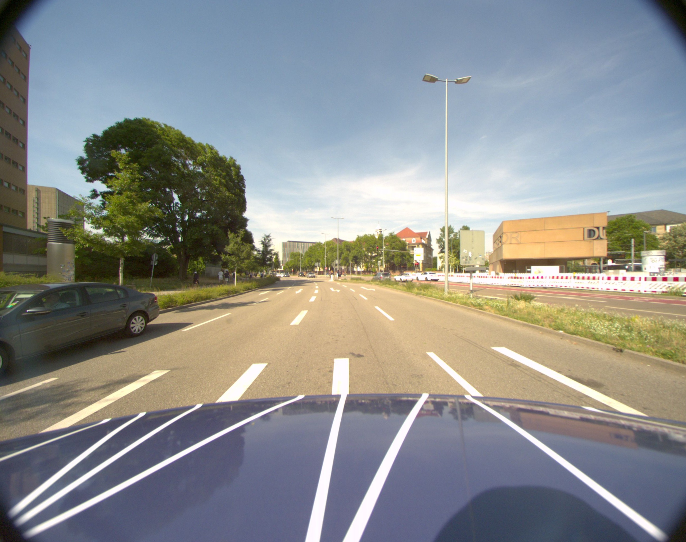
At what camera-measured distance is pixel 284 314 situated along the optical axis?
9988 mm

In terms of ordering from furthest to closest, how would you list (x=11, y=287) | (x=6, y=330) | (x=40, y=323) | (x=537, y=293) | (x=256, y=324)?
1. (x=537, y=293)
2. (x=11, y=287)
3. (x=256, y=324)
4. (x=40, y=323)
5. (x=6, y=330)

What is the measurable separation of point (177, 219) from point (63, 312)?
78.3 ft

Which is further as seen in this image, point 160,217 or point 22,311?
point 160,217

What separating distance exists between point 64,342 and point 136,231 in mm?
5880

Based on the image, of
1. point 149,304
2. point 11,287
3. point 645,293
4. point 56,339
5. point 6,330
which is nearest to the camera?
point 6,330

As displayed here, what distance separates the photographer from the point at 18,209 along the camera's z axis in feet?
120

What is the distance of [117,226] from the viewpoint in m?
8.59

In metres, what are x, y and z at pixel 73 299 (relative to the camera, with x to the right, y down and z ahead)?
(-6.78, 0.64, 6.03)

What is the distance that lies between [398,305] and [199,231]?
78.7 ft

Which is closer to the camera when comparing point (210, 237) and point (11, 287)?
point (11, 287)

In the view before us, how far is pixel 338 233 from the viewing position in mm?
47615

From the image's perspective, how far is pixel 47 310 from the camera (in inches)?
188

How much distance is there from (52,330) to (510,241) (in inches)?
1413

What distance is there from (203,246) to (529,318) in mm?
29748

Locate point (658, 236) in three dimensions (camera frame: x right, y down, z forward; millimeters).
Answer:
(97577, -11590, 74895)

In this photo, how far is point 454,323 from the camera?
7545 mm

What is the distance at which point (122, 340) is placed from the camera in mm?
5865

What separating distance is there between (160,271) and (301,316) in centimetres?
3667

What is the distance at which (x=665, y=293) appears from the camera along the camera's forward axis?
12.6m

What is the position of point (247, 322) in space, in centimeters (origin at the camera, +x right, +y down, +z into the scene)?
(-348, 173, 862)

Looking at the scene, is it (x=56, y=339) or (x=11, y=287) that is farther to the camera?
(x=11, y=287)

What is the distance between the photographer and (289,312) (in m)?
10.4
